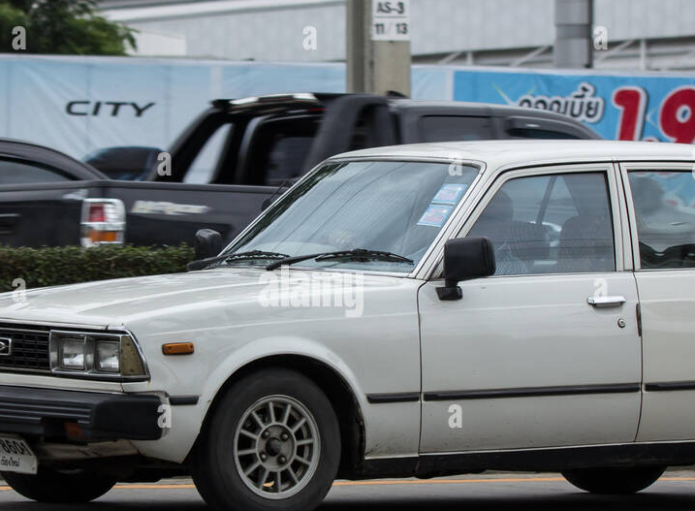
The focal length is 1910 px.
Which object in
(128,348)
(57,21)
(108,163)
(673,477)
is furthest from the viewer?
(57,21)

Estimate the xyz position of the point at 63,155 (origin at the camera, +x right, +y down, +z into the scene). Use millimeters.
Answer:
(-2314, -813, 15585)

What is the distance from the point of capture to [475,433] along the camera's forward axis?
8986 millimetres

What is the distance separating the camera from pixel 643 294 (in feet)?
30.8

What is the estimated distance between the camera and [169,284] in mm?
9074

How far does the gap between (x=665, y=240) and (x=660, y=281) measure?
0.26 meters

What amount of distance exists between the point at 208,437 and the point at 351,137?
5.75 m

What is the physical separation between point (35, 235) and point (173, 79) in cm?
1290

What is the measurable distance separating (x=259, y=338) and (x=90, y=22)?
87.7ft

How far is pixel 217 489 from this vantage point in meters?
8.50

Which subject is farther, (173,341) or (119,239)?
(119,239)

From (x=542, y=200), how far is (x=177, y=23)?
161 ft

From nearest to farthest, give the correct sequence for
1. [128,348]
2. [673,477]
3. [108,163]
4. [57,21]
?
1. [128,348]
2. [673,477]
3. [108,163]
4. [57,21]

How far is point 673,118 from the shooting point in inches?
1203

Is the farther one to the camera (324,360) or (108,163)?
(108,163)

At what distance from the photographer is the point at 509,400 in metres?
9.03

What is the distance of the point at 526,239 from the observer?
9319 mm

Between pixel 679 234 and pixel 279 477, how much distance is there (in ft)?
8.15

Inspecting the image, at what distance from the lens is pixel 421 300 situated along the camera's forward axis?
8874mm

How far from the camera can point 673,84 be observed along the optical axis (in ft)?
100

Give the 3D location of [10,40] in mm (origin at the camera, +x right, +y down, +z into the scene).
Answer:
(-5706, -3638, 32424)

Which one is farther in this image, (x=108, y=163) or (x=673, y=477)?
(x=108, y=163)

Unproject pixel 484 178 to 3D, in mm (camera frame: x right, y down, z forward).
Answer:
(656, -367, 9225)
